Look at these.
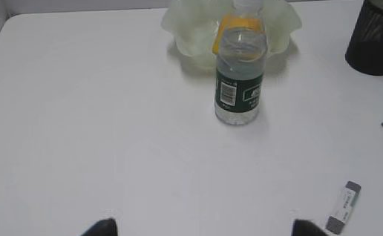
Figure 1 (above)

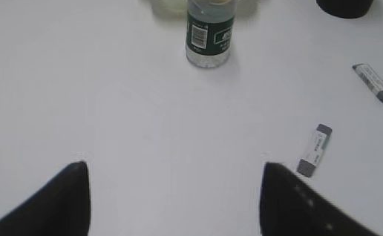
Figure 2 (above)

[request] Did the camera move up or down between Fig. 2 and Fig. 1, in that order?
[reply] up
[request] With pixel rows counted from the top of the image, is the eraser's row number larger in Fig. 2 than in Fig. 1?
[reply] no
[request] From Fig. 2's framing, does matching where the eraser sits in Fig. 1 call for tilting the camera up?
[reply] yes
